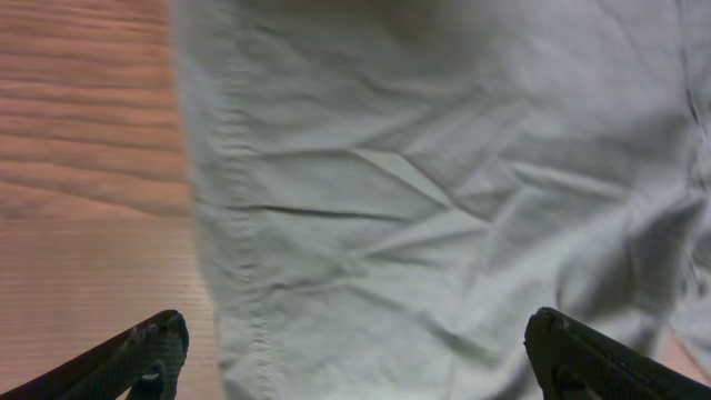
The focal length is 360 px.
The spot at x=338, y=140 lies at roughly 0.207 m from the camera.
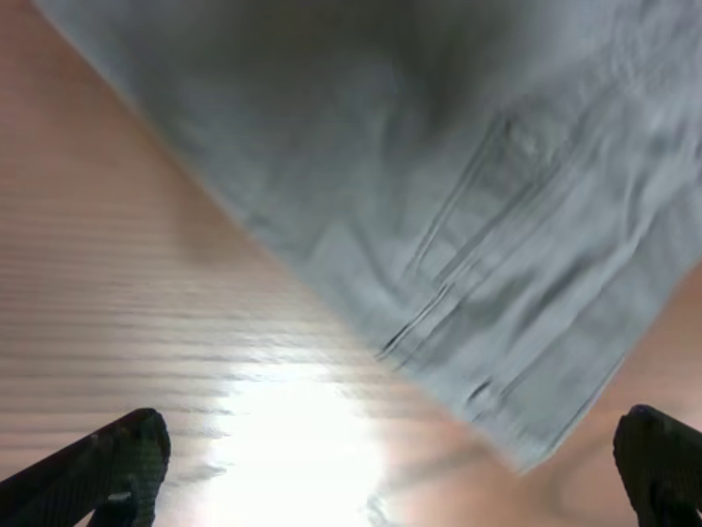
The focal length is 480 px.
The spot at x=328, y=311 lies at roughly 0.201 m from the camera.
